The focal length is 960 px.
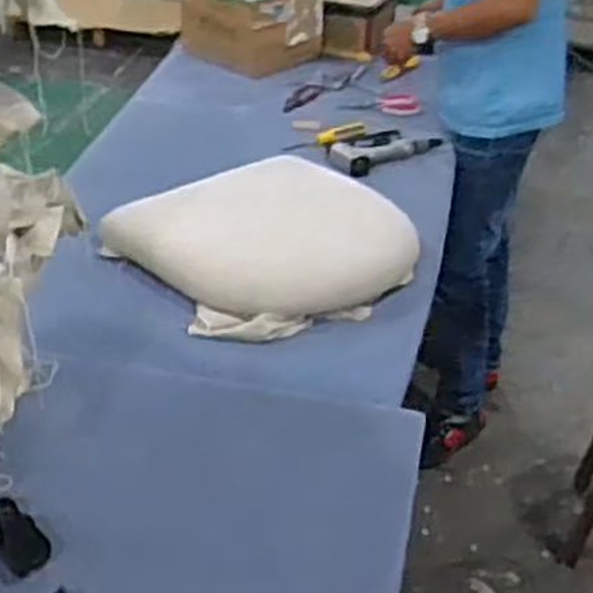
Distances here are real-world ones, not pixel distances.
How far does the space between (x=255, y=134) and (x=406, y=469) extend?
1.115 metres

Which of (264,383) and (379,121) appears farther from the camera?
(379,121)

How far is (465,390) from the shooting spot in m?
2.373

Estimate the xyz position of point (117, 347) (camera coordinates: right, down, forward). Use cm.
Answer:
(-27.2, 7.7, 143.9)

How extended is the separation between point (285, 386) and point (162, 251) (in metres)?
0.377

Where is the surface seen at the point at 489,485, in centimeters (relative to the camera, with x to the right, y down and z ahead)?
(46.2, 45.7, 233.9)

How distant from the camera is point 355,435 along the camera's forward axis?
1.203m

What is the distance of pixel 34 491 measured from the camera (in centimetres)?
111.7

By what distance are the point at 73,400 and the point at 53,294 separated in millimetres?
330

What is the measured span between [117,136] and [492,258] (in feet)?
2.958

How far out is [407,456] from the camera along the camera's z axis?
1.228 m

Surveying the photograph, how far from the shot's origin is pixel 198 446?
117.7 cm

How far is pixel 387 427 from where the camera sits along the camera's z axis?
4.085ft

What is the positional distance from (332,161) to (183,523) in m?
1.104

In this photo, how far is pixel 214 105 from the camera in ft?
7.168

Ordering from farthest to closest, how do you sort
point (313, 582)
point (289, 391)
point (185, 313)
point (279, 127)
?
point (279, 127) → point (185, 313) → point (289, 391) → point (313, 582)

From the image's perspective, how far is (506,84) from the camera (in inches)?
81.76

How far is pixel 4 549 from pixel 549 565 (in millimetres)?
1346

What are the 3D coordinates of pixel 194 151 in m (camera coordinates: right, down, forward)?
(-0.219, -0.309, 2.049)

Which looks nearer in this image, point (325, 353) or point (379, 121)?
point (325, 353)

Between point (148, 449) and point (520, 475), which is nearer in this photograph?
point (148, 449)

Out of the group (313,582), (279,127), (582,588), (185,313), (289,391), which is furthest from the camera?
(279,127)

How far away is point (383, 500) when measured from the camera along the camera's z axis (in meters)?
1.136
